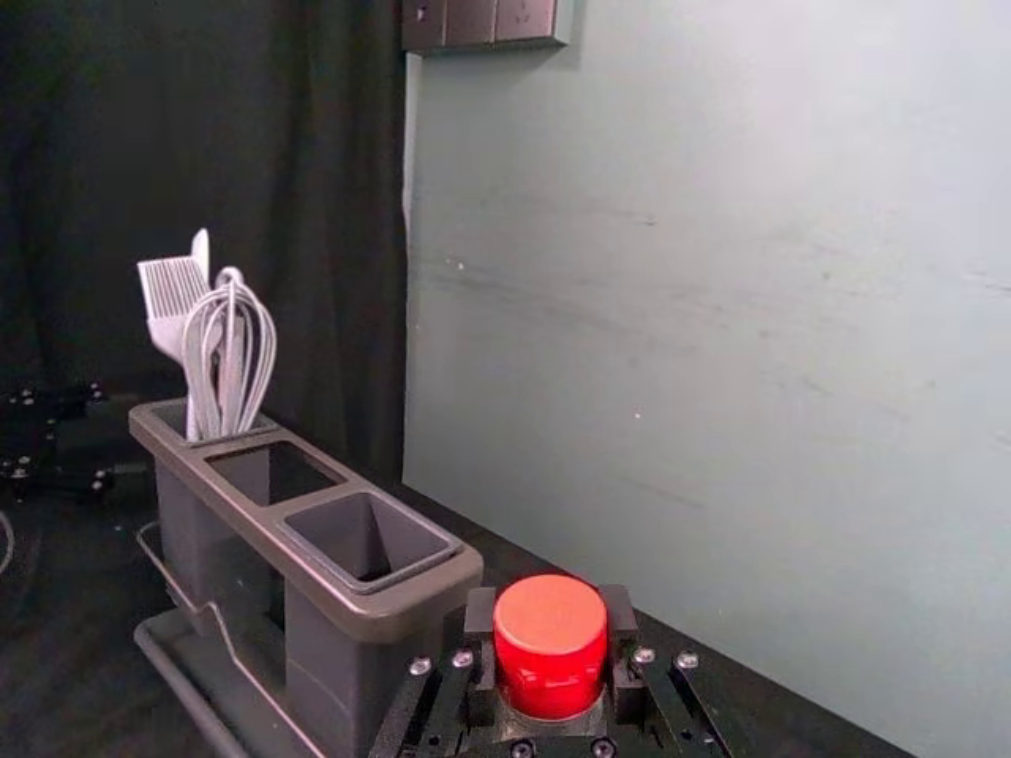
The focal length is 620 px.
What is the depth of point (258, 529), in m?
0.254
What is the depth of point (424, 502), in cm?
63.3
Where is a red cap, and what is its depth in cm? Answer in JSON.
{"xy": [550, 646], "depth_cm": 12.3}
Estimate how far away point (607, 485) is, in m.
0.848
